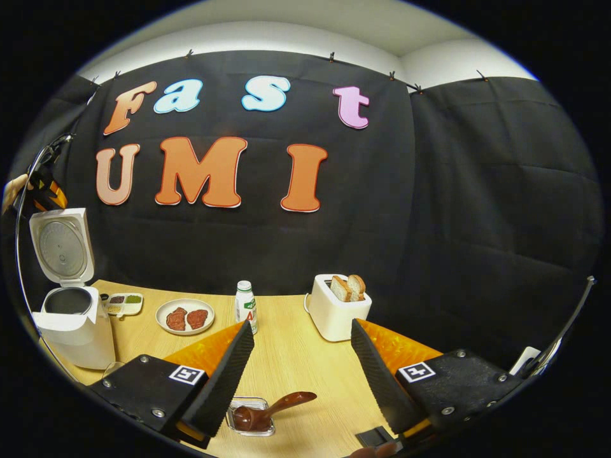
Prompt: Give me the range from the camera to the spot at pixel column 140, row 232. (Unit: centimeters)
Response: 65.2

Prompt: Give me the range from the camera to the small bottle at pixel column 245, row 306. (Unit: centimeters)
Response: 45.8

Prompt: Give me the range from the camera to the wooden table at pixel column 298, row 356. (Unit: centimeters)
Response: 41.4

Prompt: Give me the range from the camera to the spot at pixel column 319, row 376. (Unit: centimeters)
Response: 34.0

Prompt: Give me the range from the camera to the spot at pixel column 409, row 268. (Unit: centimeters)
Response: 89.0

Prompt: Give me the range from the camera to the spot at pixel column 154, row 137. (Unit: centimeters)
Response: 58.5

